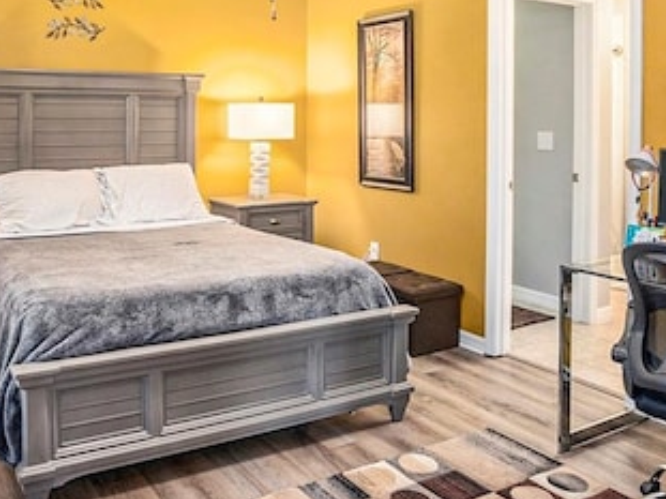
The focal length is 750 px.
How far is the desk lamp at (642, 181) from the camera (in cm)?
319.9
